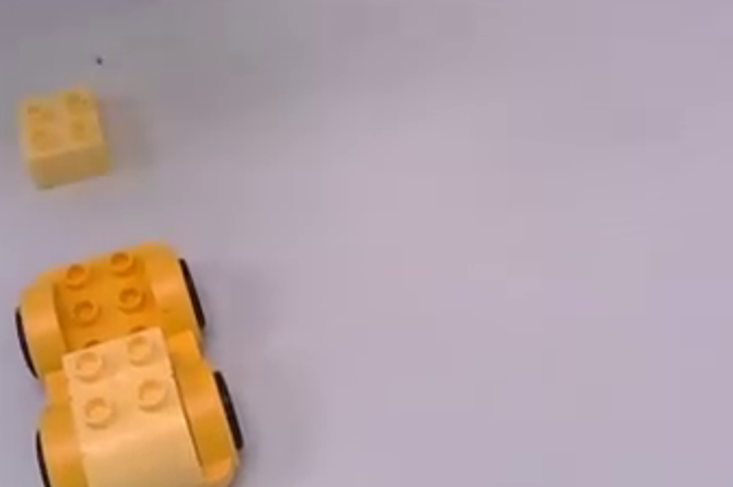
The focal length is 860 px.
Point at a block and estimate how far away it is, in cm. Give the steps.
Pixel: (59, 127)
Edge pixels: (53, 97), (72, 182)
Span in pixels = √((72 - 53)² + (182 - 97)²) = 87 px
Physical span ≈ 3.7 cm
Depth = focal length · physical span / span in pixels = 860 · 3.7 / 87 = 36.6 cm
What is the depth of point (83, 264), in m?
0.31
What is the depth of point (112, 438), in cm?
24.8
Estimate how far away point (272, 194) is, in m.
0.35
